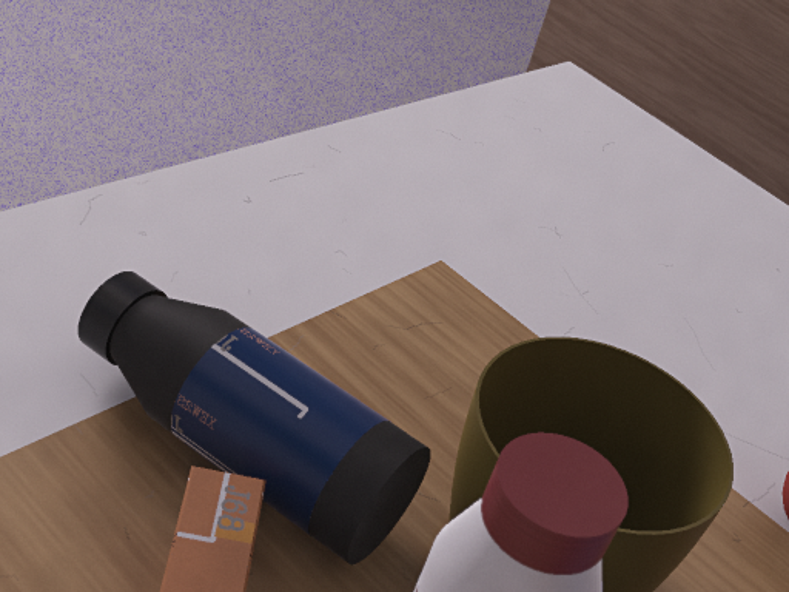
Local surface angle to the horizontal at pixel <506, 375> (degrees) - 87°
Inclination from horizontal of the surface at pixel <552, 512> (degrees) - 0°
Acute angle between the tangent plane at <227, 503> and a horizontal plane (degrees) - 0°
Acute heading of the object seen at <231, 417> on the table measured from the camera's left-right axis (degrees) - 35°
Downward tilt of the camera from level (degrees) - 37°
